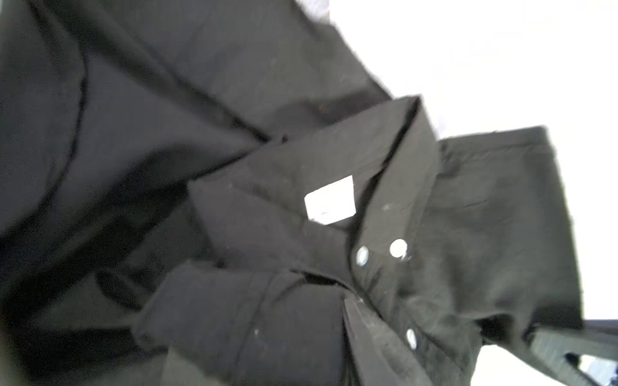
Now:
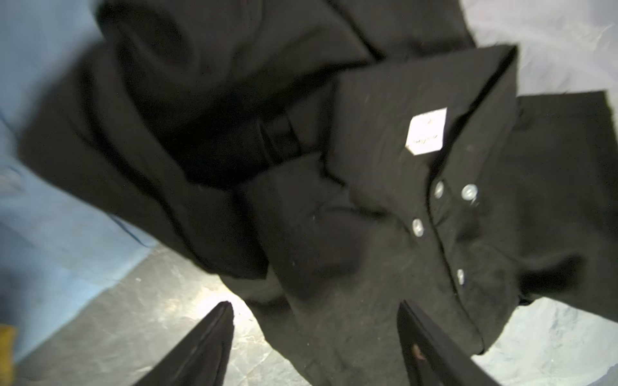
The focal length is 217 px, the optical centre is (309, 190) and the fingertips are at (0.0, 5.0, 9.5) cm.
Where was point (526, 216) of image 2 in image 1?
[456, 271]
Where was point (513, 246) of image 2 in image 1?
[449, 301]
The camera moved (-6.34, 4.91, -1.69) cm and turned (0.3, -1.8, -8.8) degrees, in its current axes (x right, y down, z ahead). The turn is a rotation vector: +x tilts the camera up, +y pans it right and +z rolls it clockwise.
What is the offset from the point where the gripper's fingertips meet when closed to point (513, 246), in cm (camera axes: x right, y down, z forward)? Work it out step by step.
Same point in image 1: (449, 301)
Lens distortion: small
With the camera's turn undone = (449, 301) rotated by (-0.3, 1.8, 8.8) degrees = (440, 326)
Parallax in y = 326 − 246 = 80 px
Pixels from centre = 326 − 190 = 136 px
Depth = (focal length × move down − pixels from centre × move ahead) ÷ parallax = (217 × 4.91 − 136 × (-1.69)) ÷ 80 = (1065.47 − (-229.84)) ÷ 80 = 1295.31 ÷ 80 = 16.2 cm
Right of the camera ≈ 15.3 cm
Down from the camera ≈ 4.0 cm
Offset = (right, down, depth) − fingertips = (15.3, 4.0, 16.2) − (0.0, 5.0, 9.5) = (15.3, -1.0, 6.7) cm
Between the fingers? no
